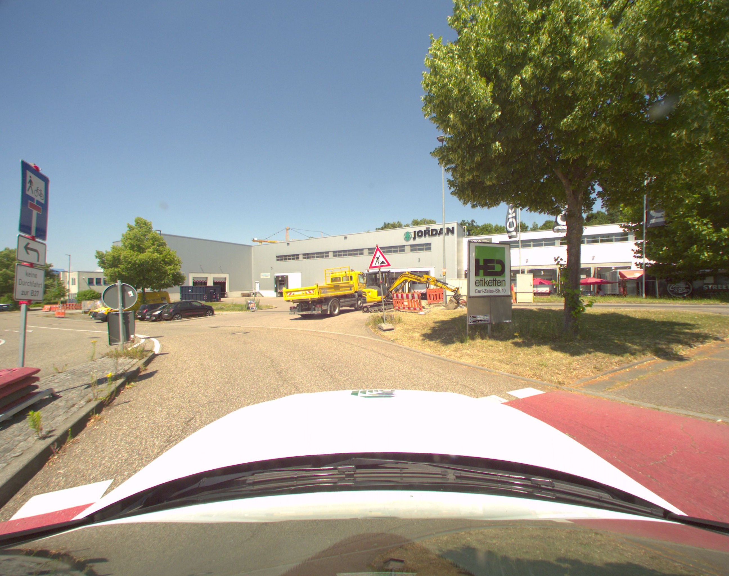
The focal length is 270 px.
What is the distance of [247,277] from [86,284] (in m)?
36.9

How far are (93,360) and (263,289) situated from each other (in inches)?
2194

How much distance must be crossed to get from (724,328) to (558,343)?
471 centimetres

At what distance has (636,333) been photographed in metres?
6.75

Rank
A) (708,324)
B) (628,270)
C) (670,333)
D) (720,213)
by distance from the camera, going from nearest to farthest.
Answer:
(670,333) < (708,324) < (720,213) < (628,270)

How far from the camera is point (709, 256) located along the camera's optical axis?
37.1 ft

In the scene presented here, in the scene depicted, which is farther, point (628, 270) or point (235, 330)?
point (628, 270)

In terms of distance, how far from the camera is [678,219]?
40.6 feet

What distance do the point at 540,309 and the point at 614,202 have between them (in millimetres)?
5101

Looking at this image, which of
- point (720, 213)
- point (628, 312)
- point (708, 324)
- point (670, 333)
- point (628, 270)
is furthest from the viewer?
point (628, 270)

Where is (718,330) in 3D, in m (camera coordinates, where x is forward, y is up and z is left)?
(6.57, -1.04, -8.40)

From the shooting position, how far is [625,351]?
17.6 ft

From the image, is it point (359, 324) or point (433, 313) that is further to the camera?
point (433, 313)

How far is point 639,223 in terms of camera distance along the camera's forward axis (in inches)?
630

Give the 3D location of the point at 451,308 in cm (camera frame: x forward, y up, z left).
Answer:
(1359, -111, -409)

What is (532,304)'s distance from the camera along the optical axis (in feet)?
44.3

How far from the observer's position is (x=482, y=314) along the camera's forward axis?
7.22 metres

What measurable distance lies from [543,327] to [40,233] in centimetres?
944

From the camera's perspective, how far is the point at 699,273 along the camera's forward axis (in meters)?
15.2

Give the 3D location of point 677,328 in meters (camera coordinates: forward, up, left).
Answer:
(6.90, -1.06, -7.80)

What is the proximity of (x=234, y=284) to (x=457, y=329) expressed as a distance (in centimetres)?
5786

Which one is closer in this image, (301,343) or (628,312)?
(301,343)

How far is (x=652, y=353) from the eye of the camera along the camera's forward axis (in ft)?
17.1
